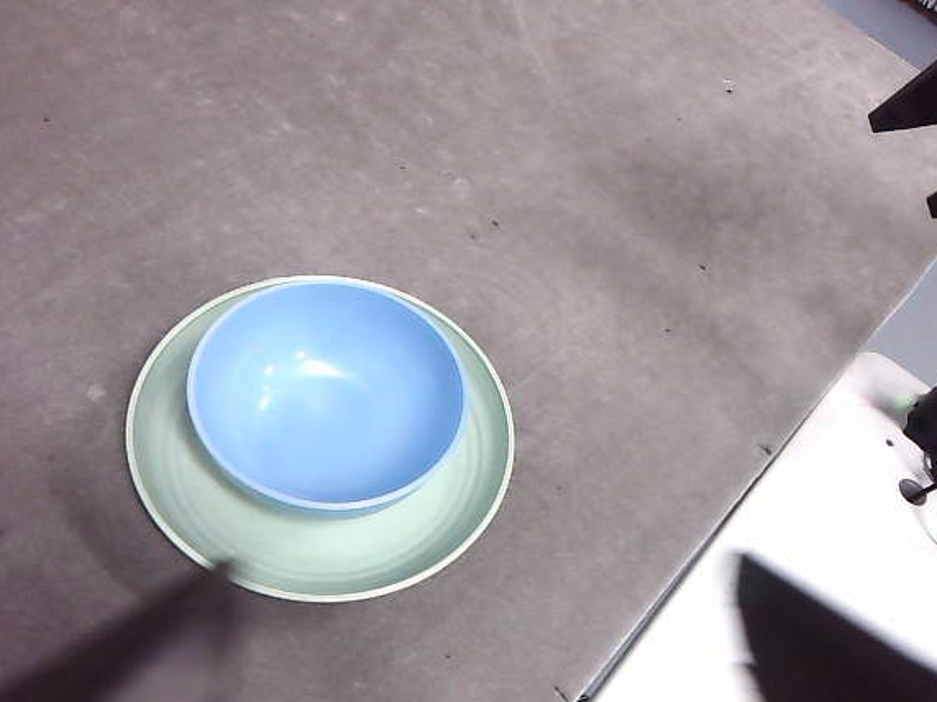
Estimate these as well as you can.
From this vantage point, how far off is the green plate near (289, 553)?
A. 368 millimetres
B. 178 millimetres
A. 368 millimetres
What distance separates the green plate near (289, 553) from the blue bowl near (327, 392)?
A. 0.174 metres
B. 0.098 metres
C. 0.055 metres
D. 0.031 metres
B. 0.098 metres
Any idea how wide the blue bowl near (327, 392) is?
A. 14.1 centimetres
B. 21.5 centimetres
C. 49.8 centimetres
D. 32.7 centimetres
A. 14.1 centimetres
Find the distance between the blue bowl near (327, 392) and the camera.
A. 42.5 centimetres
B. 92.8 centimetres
A. 42.5 centimetres
